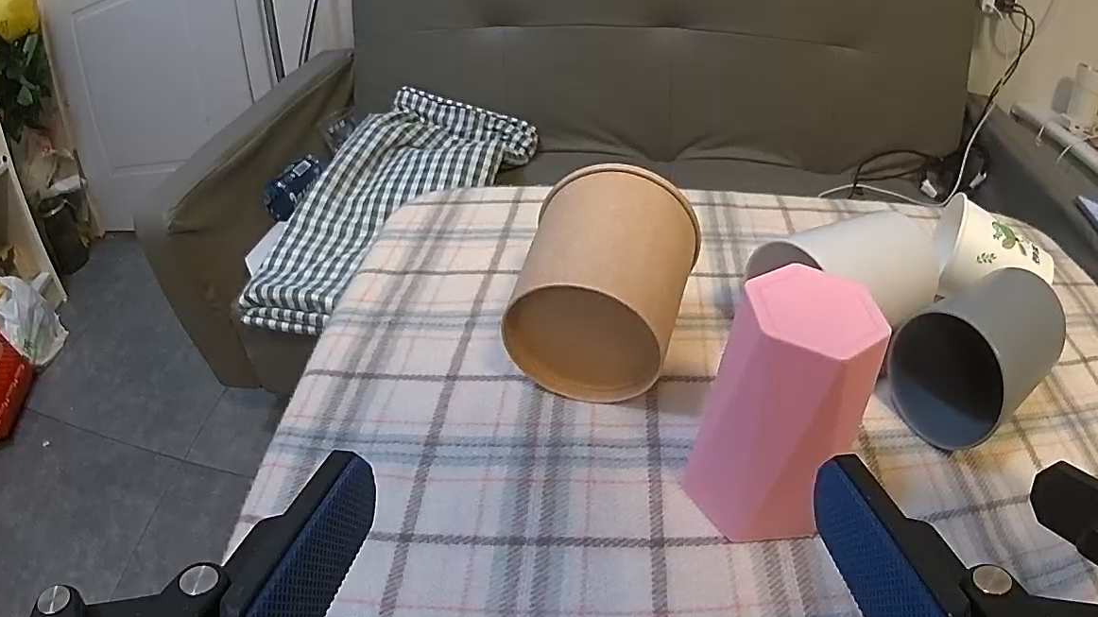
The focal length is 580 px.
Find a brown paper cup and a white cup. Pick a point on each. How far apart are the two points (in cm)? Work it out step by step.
Brown paper cup: pixel (591, 314), depth: about 24.6 cm
White cup: pixel (879, 250), depth: about 27.1 cm
Difference across the image: about 15.0 cm
Depth difference = 27.1 - 24.6 = 2.5 cm
Distance = sqrt(difference across the image^2 + depth difference^2) = sqrt(15.0^2 + 2.5^2) = 15.2 cm
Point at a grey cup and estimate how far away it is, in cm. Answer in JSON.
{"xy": [963, 366], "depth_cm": 27.6}
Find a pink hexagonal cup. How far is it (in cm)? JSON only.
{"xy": [805, 349], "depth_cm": 16.8}
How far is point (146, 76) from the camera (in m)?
1.102
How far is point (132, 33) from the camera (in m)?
1.028
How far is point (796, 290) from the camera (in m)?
0.191
